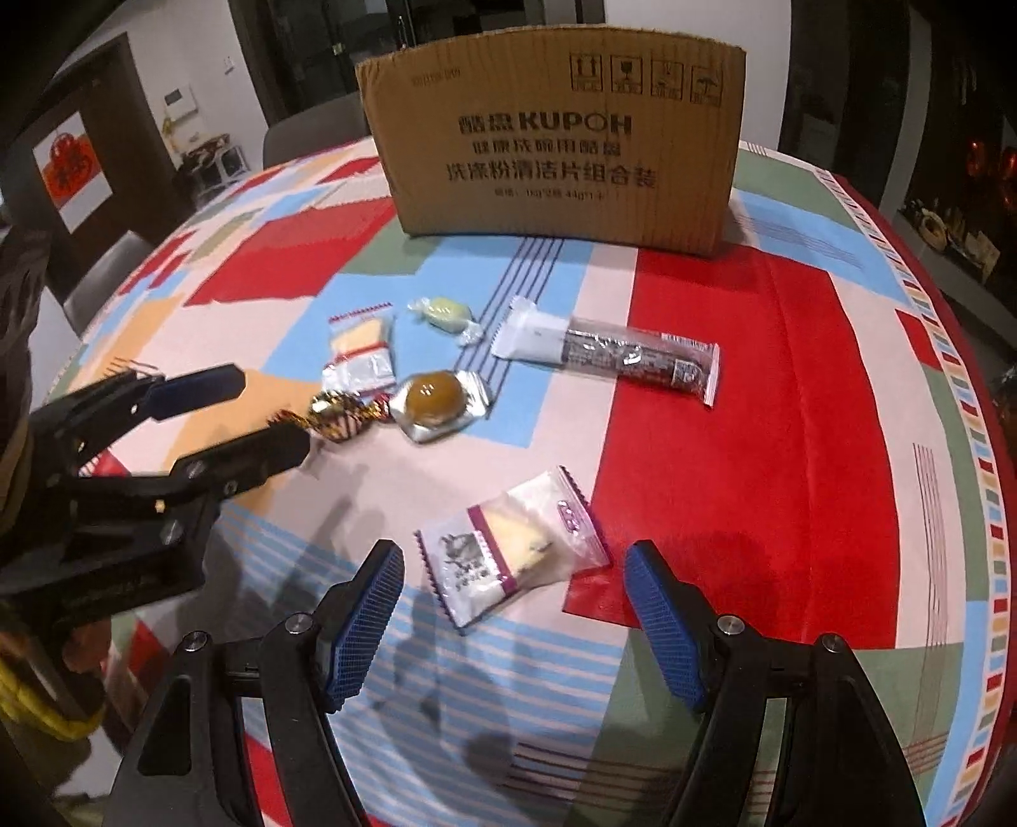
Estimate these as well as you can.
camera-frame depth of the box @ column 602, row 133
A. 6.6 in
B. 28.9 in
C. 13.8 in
A.
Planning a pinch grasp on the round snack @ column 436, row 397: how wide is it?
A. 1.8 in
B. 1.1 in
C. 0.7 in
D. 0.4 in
B.
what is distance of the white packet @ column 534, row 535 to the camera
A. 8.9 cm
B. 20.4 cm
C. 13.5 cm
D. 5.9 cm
C.
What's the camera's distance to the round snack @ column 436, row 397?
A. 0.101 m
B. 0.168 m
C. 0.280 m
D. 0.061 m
B.
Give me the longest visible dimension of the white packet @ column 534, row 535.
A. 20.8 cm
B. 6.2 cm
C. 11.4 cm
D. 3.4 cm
B.
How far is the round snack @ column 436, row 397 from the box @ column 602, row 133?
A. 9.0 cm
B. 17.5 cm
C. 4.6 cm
B.
